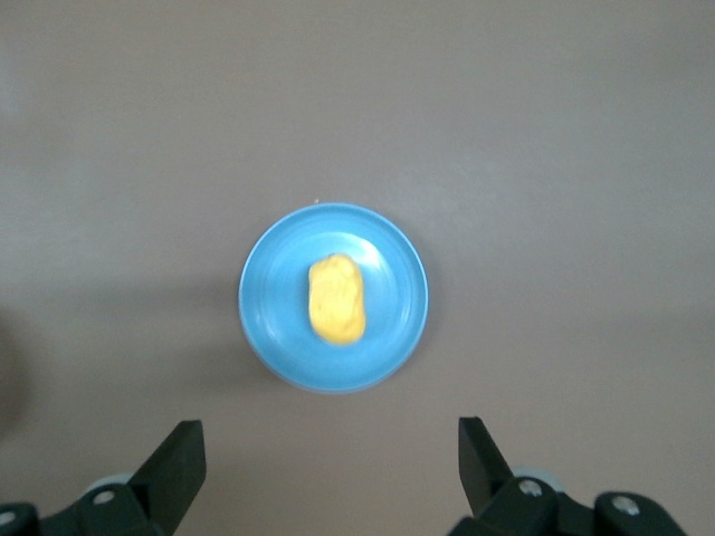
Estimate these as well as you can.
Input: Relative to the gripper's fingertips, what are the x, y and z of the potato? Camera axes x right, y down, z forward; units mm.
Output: (-12, -29, 268)
